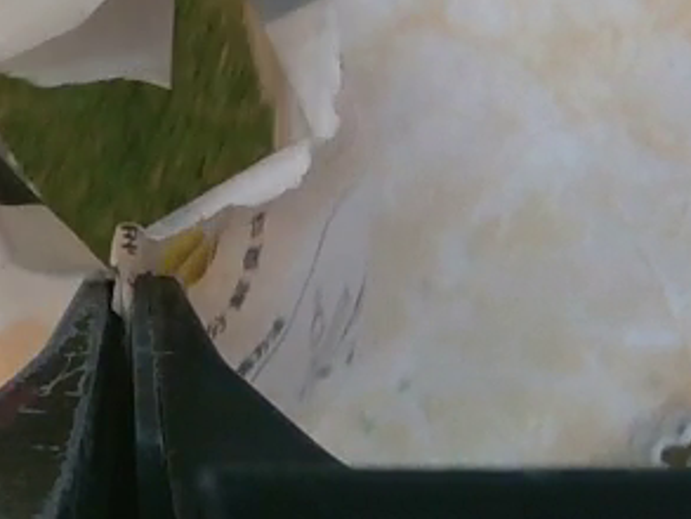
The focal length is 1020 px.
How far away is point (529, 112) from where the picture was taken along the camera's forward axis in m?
0.479

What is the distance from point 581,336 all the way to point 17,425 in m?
0.394

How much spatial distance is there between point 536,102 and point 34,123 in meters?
0.350

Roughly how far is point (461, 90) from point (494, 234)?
68mm

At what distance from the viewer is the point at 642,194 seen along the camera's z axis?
1.565 ft

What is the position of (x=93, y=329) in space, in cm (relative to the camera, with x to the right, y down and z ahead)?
(-2.9, 0.8, 11.5)

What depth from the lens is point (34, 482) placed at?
0.075 meters

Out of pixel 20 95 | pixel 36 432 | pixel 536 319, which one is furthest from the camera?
pixel 536 319

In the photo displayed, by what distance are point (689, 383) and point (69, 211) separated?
0.353 m

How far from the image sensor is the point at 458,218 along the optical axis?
465 mm

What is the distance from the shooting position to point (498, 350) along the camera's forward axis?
1.491 ft

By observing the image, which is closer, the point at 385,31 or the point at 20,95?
the point at 20,95

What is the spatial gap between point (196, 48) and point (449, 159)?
30.8 cm

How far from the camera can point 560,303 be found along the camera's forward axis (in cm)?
46.2

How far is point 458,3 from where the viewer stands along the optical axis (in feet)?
1.598

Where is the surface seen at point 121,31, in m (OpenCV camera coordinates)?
(-0.036, -0.036, 0.158)

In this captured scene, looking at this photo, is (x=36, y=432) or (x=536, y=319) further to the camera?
(x=536, y=319)

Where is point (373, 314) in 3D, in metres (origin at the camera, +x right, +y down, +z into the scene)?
(0.010, 0.023, 0.451)

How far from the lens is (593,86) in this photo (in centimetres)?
48.6

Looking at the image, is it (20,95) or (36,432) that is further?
(20,95)

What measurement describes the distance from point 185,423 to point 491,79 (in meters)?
0.410

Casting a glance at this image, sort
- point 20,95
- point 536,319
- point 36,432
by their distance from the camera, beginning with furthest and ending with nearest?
1. point 536,319
2. point 20,95
3. point 36,432

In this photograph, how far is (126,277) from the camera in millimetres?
140
